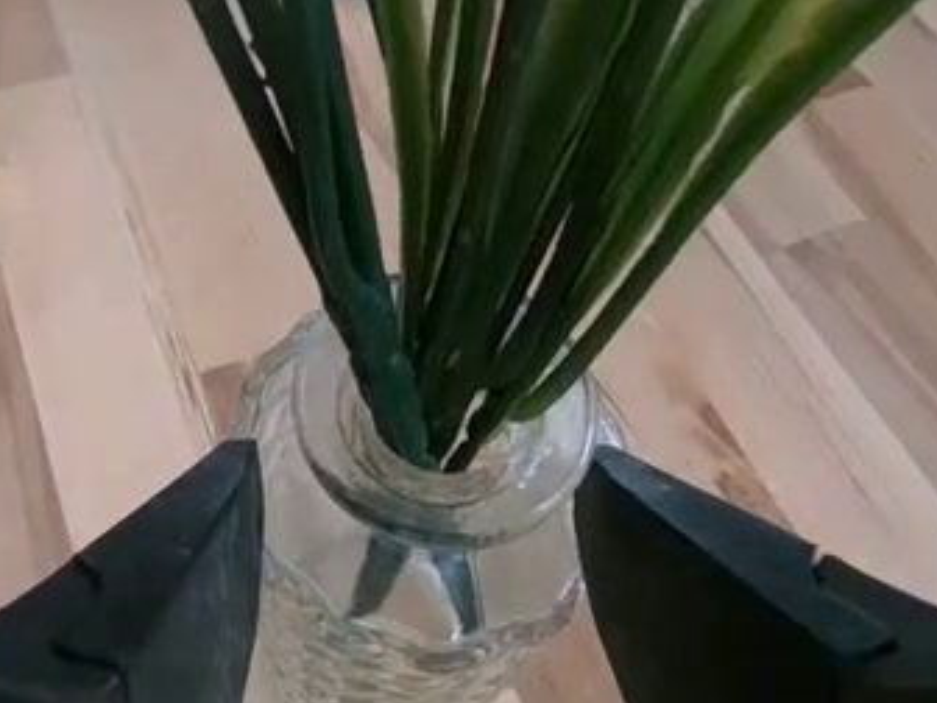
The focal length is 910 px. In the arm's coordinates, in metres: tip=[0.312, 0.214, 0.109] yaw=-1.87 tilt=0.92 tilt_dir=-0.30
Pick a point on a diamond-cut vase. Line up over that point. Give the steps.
Diamond-cut vase: pixel (402, 559)
Going straight down, the gripper lands at: (434, 474)
Offset right in the picture ≈ -0.004 m
Offset up in the picture ≈ -0.008 m
Picture right, in the arm's axes = (cos(yaw), sin(yaw)) = (cos(-1.87), sin(-1.87)) = (-0.295, -0.956)
Picture up, in the arm's axes = (-sin(yaw), cos(yaw)) = (0.956, -0.295)
Move = offset right × picture right + offset up × picture up = -0.004 × (-0.295, -0.956) + (-0.008) × (0.956, -0.295) = (-0.006, 0.006) m
Goal = tip + move = (0.312, 0.214) + (-0.006, 0.006) = (0.306, 0.220) m
Distance to move = √((-0.006)² + 0.006²) = 0.008 m
Already lined up (within 0.02 m)? 0.008 < 0.02, so yes
